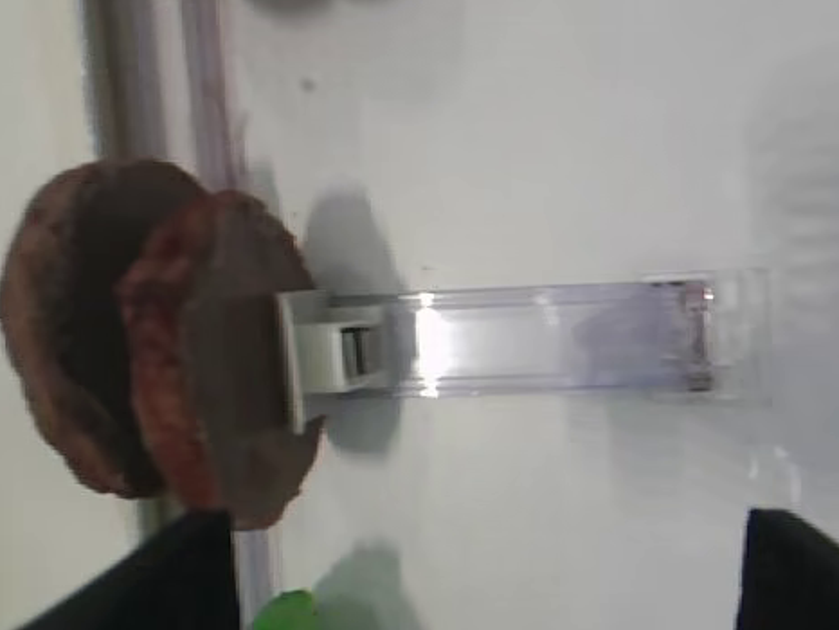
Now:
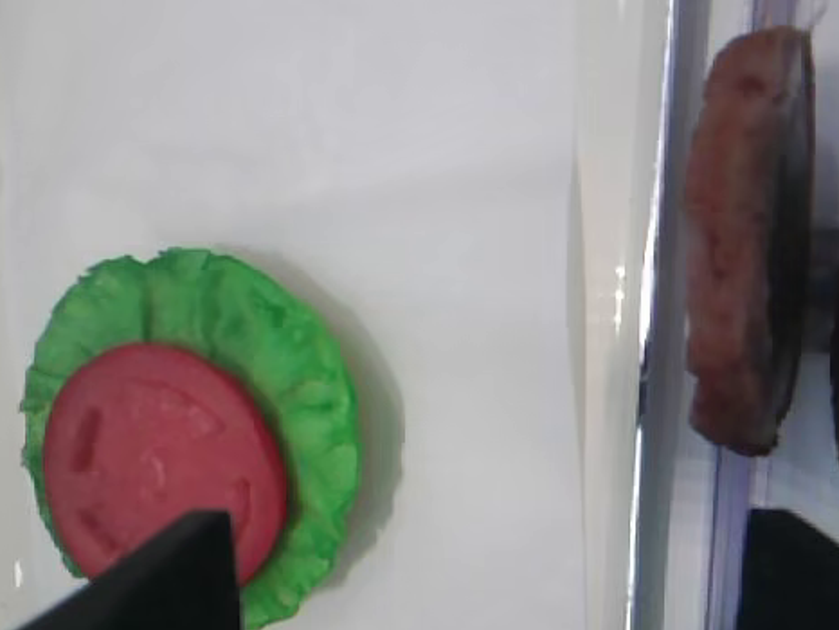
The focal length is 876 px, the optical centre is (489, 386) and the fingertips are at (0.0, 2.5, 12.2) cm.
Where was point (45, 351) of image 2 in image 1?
out of view
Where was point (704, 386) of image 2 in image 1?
[58, 451]
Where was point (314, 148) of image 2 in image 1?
out of view
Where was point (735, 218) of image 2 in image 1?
[20, 323]
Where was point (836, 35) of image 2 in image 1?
[262, 141]
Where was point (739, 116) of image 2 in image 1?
[21, 245]
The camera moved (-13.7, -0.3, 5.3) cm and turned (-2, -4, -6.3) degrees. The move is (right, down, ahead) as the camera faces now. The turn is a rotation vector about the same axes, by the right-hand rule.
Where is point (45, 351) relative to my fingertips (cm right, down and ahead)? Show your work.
In image 1: out of view, so can't triangulate
Depth ~ 28.5 cm
Right of the camera ~ -14.3 cm
Down from the camera ~ -1.1 cm
From the fingertips = (right, down, depth) - fingertips = (-14.3, -1.1, 28.5) - (0.0, 2.5, 12.2) = (-14.3, -3.6, 16.3) cm
Between the fingers? no
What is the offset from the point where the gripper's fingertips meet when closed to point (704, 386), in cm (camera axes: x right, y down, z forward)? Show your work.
In image 1: (58, 451)
Lens distortion: small
With the camera's turn undone = (58, 451) rotated by (2, 4, 6.3) degrees = (129, 376)
Shift in x = 129 - 704 = -575 px
Pixels from centre = 129 - 489 = -360 px
Depth = (focal length * move right - pixels from centre * move ahead) / shift = (876 * (-13.7) - (-360) * 5.3) / (-575) = (-12001.2 - (-1908)) / (-575) = -10093.2 / (-575) = 17.6 cm
Right of the camera = (x - centre x) * depth / focal length = (704 - 489) * 17.6 / 876 = 4.3 cm
Down from the camera = (y - centre y) * depth / focal length = (386 - 386) * 17.6 / 876 = 0.0 cm
From the fingertips = (right, down, depth) - fingertips = (4.3, 0.0, 17.6) - (0.0, 2.5, 12.2) = (4.3, -2.5, 5.4) cm
Between the fingers? no
